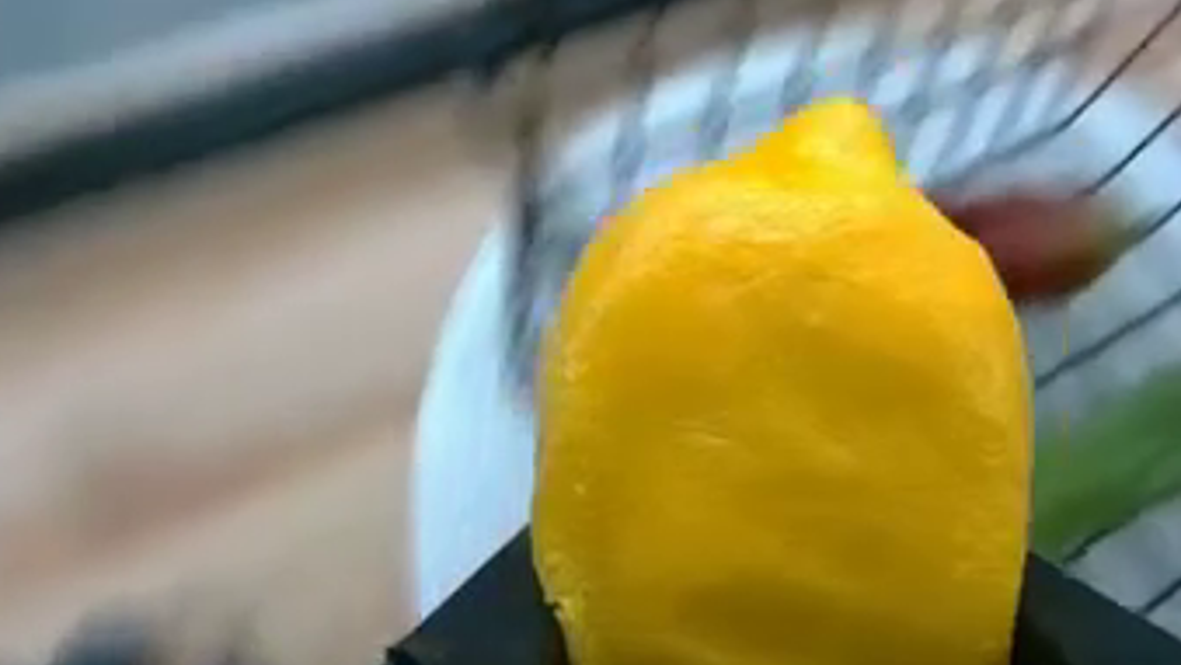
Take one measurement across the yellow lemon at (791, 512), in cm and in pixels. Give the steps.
Actual size ≈ 3.6 cm
Endpoints: (539, 489), (1024, 535)
Size in pixels = √((1024 − 539)² + (535 − 489)²) = 487 px
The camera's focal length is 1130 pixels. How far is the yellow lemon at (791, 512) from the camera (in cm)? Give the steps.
Distance = focal length × actual size ÷ size in pixels = 1130 × 3.6 ÷ 487 = 8.4 cm
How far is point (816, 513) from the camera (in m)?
0.080
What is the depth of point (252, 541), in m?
0.288
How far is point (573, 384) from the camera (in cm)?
8.4
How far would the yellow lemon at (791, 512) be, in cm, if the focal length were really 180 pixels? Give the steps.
Distance = focal length × actual size ÷ size in pixels = 180 × 3.6 ÷ 487 = 1.3 cm
